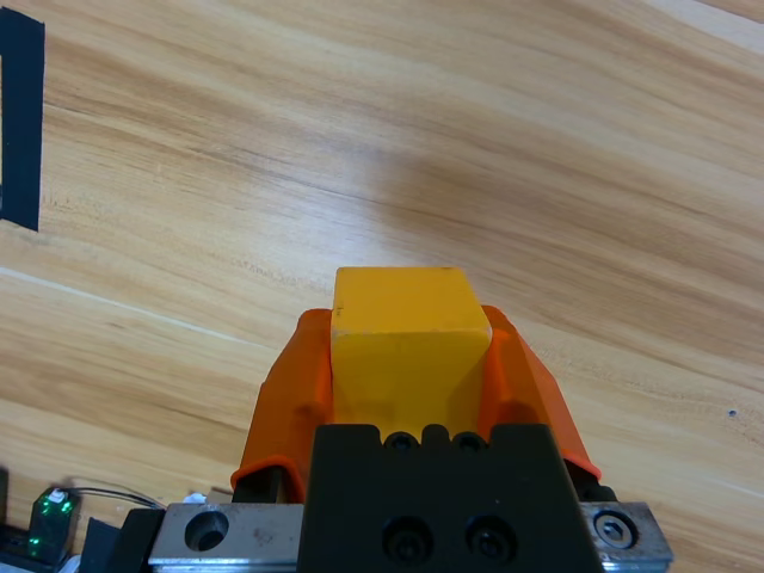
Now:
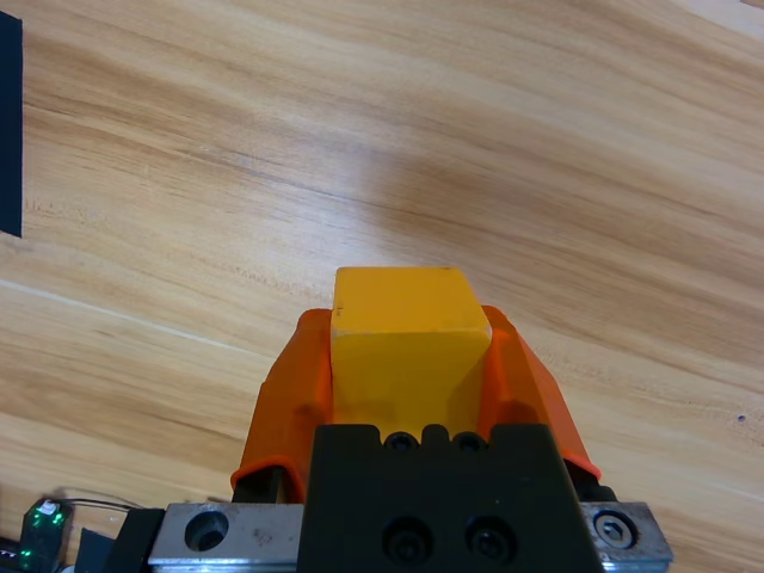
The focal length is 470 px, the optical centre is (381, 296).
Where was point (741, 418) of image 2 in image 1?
[732, 413]
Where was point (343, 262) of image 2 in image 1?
[346, 258]
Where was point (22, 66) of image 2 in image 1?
[43, 67]
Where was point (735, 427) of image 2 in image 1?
[727, 422]
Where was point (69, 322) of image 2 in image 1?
[82, 315]
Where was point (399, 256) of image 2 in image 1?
[401, 252]
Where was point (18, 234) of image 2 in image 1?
[35, 228]
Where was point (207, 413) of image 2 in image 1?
[213, 404]
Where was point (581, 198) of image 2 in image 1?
[577, 198]
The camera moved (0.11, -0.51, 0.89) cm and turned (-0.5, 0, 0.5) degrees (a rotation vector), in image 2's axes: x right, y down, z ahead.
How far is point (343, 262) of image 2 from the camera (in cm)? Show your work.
In image 1: (346, 258)
Lens distortion: small
Without the rotation = (346, 258) rotated by (0.5, 0, -0.5) degrees = (346, 254)
Shift in y = 254 - 262 = -8 px, too small to triangulate
Estimated depth ≈ 23.5 cm
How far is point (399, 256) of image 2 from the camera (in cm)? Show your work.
In image 1: (401, 252)
Lens distortion: small
Without the rotation = (401, 252) rotated by (0.5, 0, -0.5) degrees = (401, 248)
Shift in y = 248 - 256 = -8 px, too small to triangulate
Estimated depth ≈ 23.2 cm
